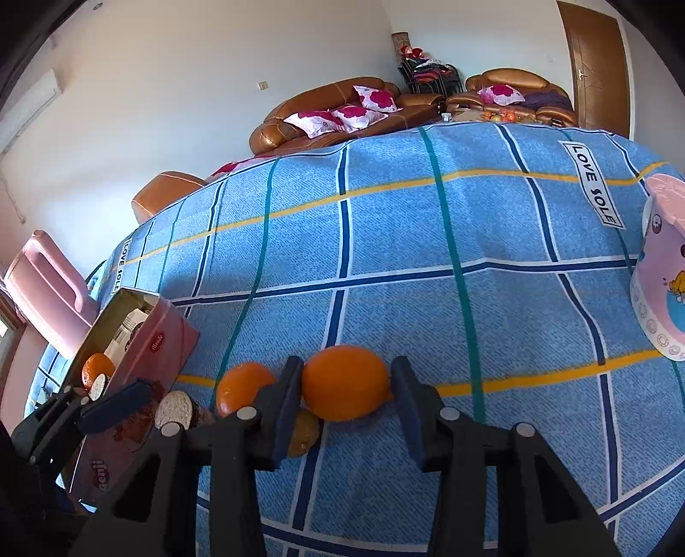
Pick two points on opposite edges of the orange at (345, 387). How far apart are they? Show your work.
Actual span ≈ 3.3 cm
Endpoints: (332, 346), (356, 418)
Apparent span = √((356 − 332)² + (418 − 346)²) = 76 px
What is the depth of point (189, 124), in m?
1.60
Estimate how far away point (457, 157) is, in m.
0.18
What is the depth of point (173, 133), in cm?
153.4
